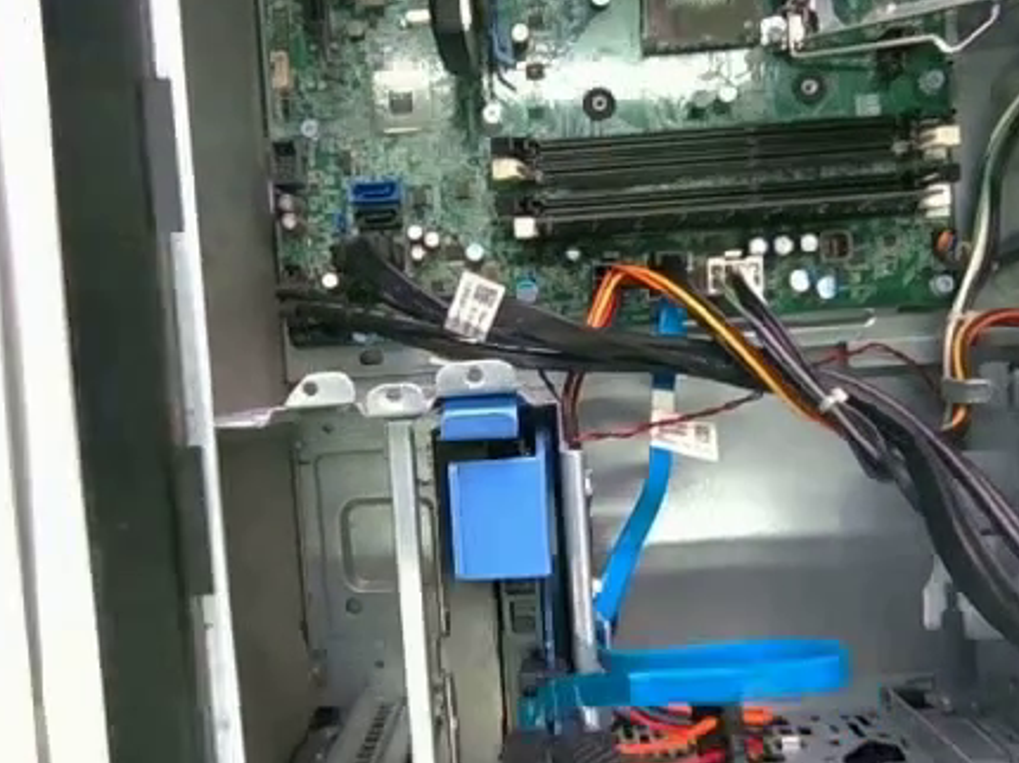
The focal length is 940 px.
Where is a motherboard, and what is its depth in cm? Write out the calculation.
Pixel: (532, 84)
Endpoints: (268, 75), (949, 75)
Span in pixels = 949 - 268 = 681 px
Real span: about 24.7 cm
Distance = focal length * real span / span in pixels = 940 * 24.7 / 681 = 34.1 cm
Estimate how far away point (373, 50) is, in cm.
34.4
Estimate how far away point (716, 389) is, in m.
0.312
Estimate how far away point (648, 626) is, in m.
0.369
